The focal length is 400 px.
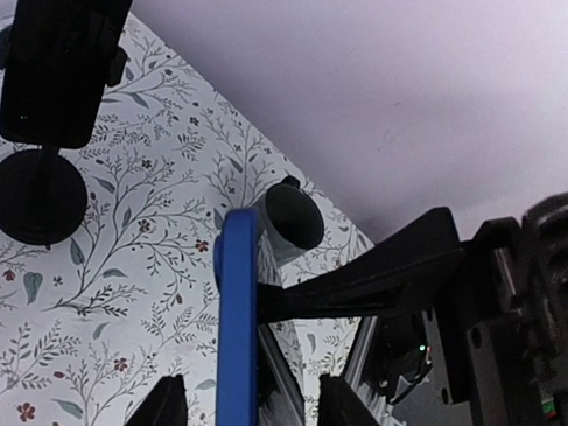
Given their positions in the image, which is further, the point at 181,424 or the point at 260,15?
the point at 260,15

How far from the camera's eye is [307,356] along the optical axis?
1.610ft

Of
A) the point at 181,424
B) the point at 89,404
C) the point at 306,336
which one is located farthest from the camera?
the point at 306,336

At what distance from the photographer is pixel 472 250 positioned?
5.84 inches

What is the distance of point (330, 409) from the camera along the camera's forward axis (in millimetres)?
81

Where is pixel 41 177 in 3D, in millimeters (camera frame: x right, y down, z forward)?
(-235, -32, 336)

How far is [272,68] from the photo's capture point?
648 millimetres

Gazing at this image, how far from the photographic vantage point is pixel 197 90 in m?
0.620

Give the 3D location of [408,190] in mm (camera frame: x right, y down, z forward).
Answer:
(222, -38, 685)

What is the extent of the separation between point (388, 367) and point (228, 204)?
0.342 m

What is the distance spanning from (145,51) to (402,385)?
67.8 cm

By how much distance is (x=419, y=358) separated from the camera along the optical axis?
61.9cm

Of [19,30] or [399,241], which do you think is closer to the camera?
[399,241]

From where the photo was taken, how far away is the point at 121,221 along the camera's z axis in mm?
423

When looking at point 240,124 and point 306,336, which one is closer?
point 306,336

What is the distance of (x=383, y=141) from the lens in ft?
2.141

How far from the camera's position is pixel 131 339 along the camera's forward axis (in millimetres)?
364

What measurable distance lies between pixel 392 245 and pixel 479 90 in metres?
0.517

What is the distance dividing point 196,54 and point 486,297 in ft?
2.214

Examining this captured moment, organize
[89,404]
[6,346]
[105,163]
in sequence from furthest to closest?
[105,163]
[89,404]
[6,346]

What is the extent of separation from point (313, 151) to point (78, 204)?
0.435 m

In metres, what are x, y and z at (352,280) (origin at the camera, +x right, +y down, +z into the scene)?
(0.025, 0.025, 0.143)

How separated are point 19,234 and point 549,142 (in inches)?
28.78
